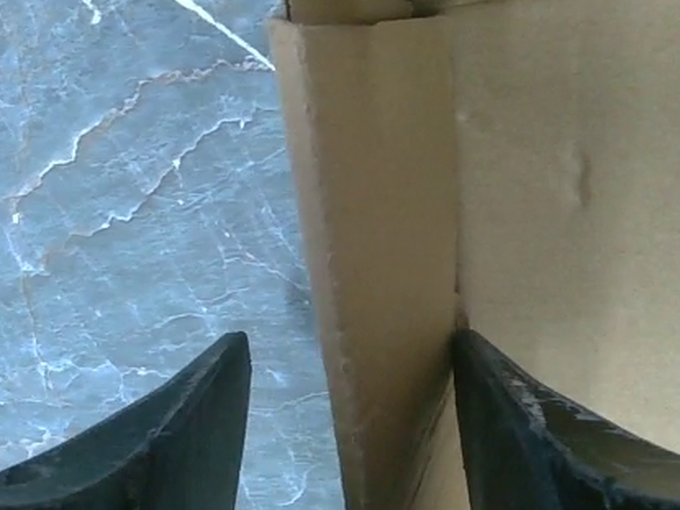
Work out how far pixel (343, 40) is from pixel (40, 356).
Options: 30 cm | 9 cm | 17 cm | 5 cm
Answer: 17 cm
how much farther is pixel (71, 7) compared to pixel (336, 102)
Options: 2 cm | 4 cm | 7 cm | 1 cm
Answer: 7 cm
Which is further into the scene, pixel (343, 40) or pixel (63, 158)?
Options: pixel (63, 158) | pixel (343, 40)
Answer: pixel (63, 158)
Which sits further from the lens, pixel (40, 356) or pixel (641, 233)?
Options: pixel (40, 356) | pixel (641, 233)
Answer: pixel (40, 356)
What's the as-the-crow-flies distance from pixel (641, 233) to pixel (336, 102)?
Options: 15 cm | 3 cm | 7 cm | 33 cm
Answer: 7 cm
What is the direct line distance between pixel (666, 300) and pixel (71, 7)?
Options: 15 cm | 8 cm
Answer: 15 cm
